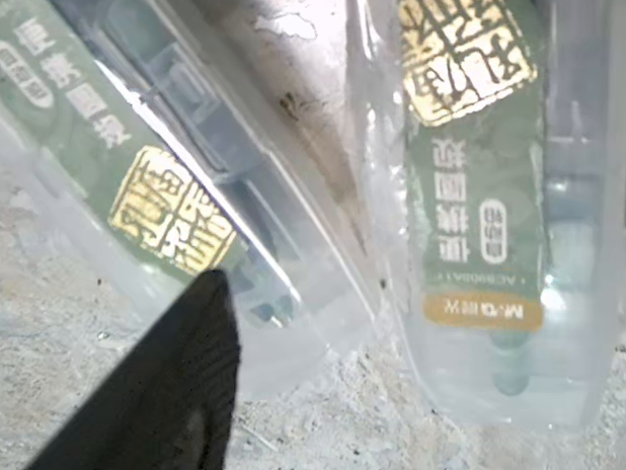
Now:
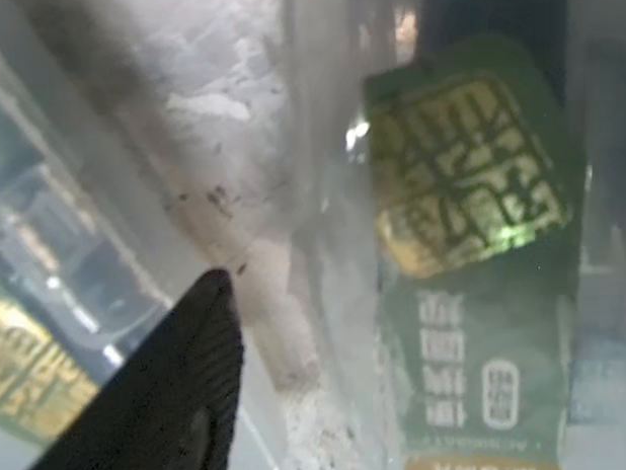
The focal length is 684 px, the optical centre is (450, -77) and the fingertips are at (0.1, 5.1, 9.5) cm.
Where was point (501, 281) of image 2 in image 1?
[491, 128]
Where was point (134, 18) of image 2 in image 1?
out of view
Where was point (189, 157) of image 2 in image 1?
[270, 69]
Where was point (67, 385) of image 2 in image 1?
[206, 220]
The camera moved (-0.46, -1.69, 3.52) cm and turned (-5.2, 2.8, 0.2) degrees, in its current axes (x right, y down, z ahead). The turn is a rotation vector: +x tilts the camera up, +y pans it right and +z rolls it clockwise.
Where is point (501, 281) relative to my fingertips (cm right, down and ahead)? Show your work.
Match in image 1: (491, 128)
Lens distortion: small
Without the rotation = (491, 128) rotated by (5.2, -2.8, -0.2) degrees = (458, 62)
Shift in y = 62 - 281 = -219 px
Pixels from centre = 62 - (-77) = 139 px
Depth = (focal length * move down - pixels from centre * move ahead) / shift = (684 * (-1.69) - 139 * 3.52) / (-219) = (-1155.96 - 489.28) / (-219) = -1645.24 / (-219) = 7.5 cm
Right of the camera ≈ 0.6 cm
Down from the camera ≈ 3.7 cm
Offset = (right, down, depth) - fingertips = (0.6, 3.7, 7.5) - (0.1, 5.1, 9.5) = (0.5, -1.4, -2.0) cm
Between the fingers? no
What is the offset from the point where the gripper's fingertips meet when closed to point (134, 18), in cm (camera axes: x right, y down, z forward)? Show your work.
Match in image 1: out of view, so can't triangulate
Estimated depth ≈ 9.1 cm
Right of the camera = (x - centre x) * depth / focal length = (134 - 450) * 9.1 / 684 = -4.2 cm
Down from the camera = (y - centre y) * depth / focal length = (18 - (-77)) * 9.1 / 684 = 1.3 cm
Offset = (right, down, depth) - fingertips = (-4.2, 1.3, 9.1) - (0.1, 5.1, 9.5) = (-4.3, -3.8, -0.4) cm
Between the fingers? no
